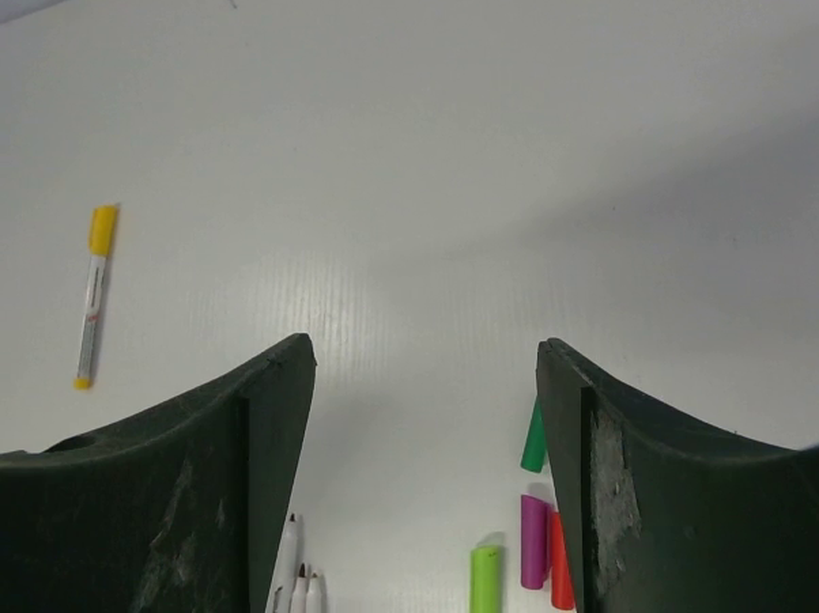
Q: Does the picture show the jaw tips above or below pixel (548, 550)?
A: The jaw tips appear above pixel (548, 550) in the picture.
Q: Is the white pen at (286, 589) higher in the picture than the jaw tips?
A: No.
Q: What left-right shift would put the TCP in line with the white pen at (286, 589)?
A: Just about 0.085 m left.
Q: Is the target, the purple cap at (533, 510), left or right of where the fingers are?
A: Right, as far as I can tell.
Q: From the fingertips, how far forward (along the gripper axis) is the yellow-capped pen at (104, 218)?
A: Close to 0.215 m.
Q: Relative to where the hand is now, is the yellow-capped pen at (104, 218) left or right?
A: Pretty sure it's left.
